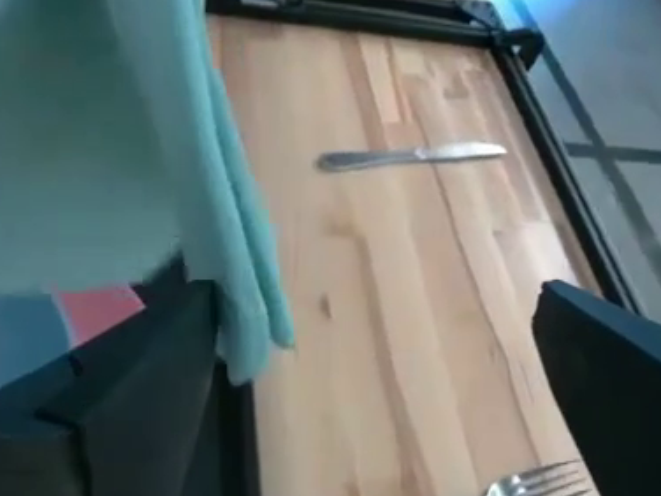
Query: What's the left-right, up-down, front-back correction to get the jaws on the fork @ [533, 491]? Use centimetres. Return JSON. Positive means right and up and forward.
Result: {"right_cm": 13.2, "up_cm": -27.9, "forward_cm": 22.3}
